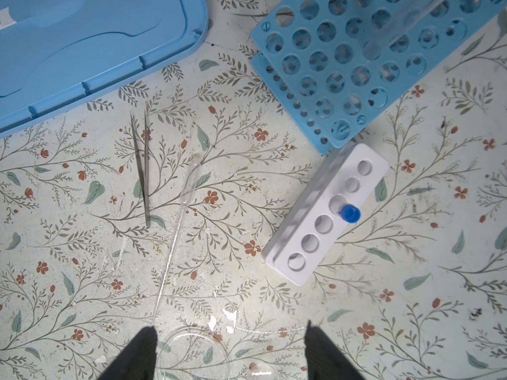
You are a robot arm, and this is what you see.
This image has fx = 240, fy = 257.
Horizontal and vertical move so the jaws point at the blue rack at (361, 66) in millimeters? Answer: 118 right; 97 up
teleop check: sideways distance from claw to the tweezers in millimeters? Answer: 107 left
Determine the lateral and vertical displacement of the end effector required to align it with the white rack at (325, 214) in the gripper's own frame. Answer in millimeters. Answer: 94 right; 22 down
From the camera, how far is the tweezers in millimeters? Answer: 291
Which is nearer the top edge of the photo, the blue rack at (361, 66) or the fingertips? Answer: the blue rack at (361, 66)
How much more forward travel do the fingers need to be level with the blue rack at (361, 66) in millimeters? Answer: 175
